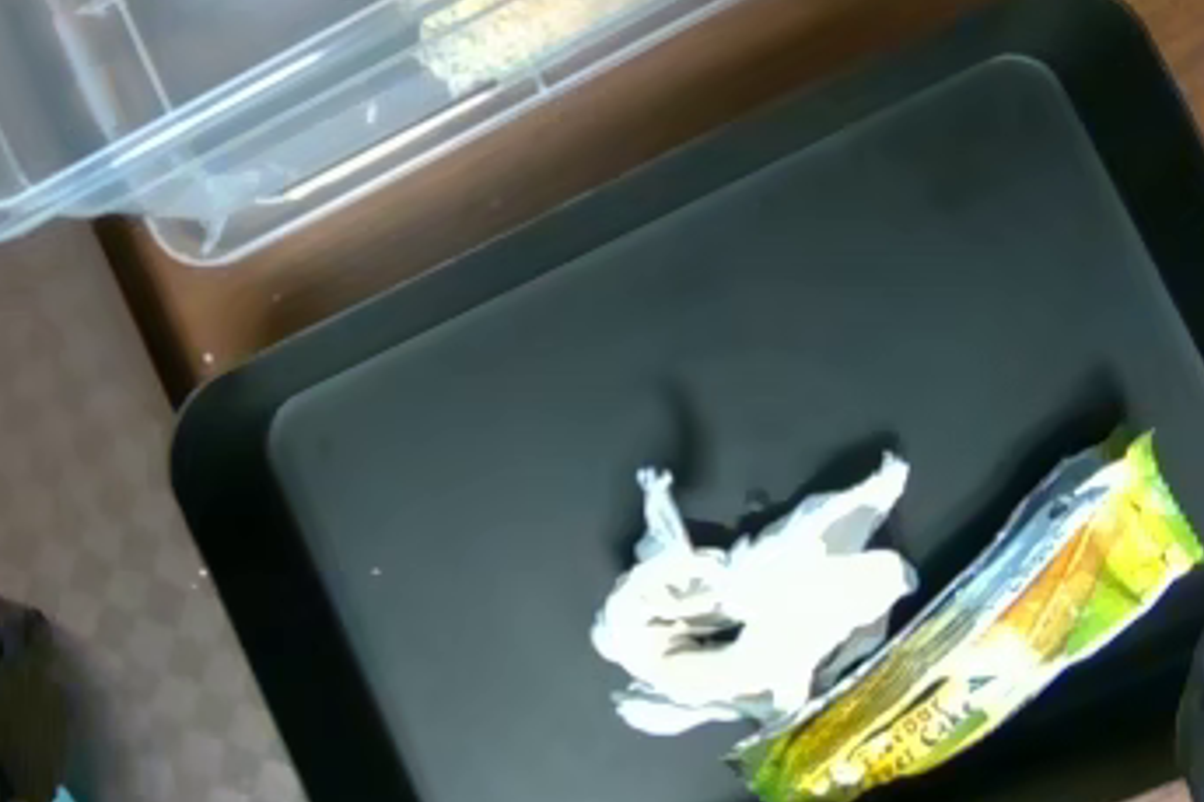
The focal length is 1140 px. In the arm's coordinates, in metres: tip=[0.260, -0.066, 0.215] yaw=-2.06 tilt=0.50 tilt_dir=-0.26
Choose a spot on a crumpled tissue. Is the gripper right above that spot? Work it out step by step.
Crumpled tissue: at (747, 604)
Spot straight below the gripper: (711, 471)
Offset right in the picture: about 0.010 m
Offset up in the picture: about -0.033 m
Picture right, in the arm's axes = (cos(yaw), sin(yaw)) = (cos(-2.06), sin(-2.06)) = (-0.470, -0.883)
Picture up, in the arm's axes = (-sin(yaw), cos(yaw)) = (0.883, -0.470)
Move = offset right * picture right + offset up * picture up = 0.010 * (-0.470, -0.883) + (-0.033) * (0.883, -0.470) = (-0.034, 0.007) m
Goal = tip + move = (0.260, -0.066) + (-0.034, 0.007) = (0.226, -0.059) m
Distance to move = sqrt((-0.034)^2 + 0.007^2) = 0.035 m
Lined up (within 0.02 m)? 0.035 >= 0.02, so no
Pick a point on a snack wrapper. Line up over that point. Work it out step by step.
Snack wrapper: at (988, 639)
Spot straight below the gripper: (711, 471)
Offset right in the picture: about 0.071 m
Offset up in the picture: about -0.039 m
Picture right, in the arm's axes = (cos(yaw), sin(yaw)) = (cos(-2.06), sin(-2.06)) = (-0.470, -0.883)
Picture up, in the arm's axes = (-sin(yaw), cos(yaw)) = (0.883, -0.470)
Move = offset right * picture right + offset up * picture up = 0.071 * (-0.470, -0.883) + (-0.039) * (0.883, -0.470) = (-0.068, -0.044) m
Goal = tip + move = (0.260, -0.066) + (-0.068, -0.044) = (0.192, -0.110) m
Distance to move = sqrt((-0.068)^2 + (-0.044)^2) = 0.081 m
Lined up before moving (within 0.02 m)? 0.081 >= 0.02, so no
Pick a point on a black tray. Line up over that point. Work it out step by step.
Black tray: at (547, 376)
Spot straight below the gripper: (711, 471)
Offset right in the picture: about -0.047 m
Offset up in the picture: about 0.026 m
Picture right, in the arm's axes = (cos(yaw), sin(yaw)) = (cos(-2.06), sin(-2.06)) = (-0.470, -0.883)
Picture up, in the arm's axes = (-sin(yaw), cos(yaw)) = (0.883, -0.470)
Move = offset right * picture right + offset up * picture up = -0.047 * (-0.470, -0.883) + 0.026 * (0.883, -0.470) = (0.045, 0.029) m
Goal = tip + move = (0.260, -0.066) + (0.045, 0.029) = (0.305, -0.037) m
Distance to move = sqrt(0.045^2 + 0.029^2) = 0.054 m
Lined up before moving (within 0.02 m)? 0.054 >= 0.02, so no
